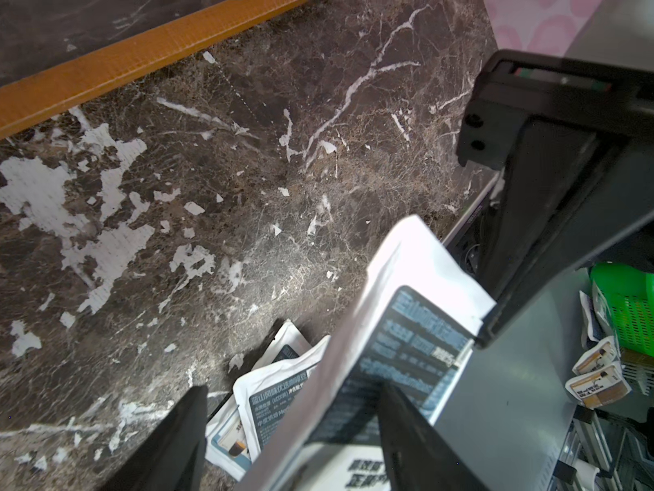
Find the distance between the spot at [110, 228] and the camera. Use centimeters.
17.7 cm.

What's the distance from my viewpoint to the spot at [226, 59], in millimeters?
226 mm.

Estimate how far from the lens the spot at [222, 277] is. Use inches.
8.7 in.

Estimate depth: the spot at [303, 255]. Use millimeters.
268 mm.

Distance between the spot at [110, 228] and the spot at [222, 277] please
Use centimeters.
8.6 cm.

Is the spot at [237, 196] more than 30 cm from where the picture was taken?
Nope.

